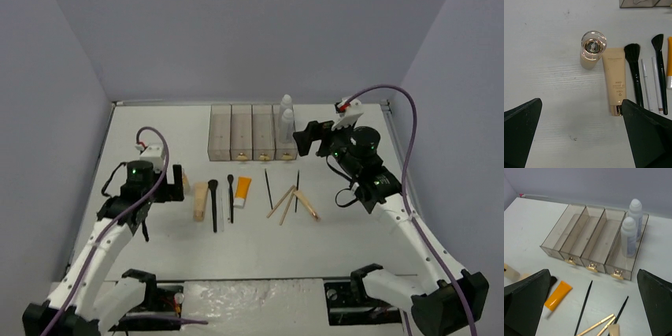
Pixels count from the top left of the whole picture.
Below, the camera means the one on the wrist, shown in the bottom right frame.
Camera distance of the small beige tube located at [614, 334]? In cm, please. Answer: Approx. 36.3 cm.
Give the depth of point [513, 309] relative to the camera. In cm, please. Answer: Approx. 8.6 cm.
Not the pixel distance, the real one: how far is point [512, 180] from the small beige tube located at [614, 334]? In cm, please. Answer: Approx. 86.9 cm.
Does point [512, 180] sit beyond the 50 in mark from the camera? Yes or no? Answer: No.
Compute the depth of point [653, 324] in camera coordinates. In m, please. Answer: Approx. 0.106 m.
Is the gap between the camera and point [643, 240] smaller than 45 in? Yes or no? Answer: Yes.
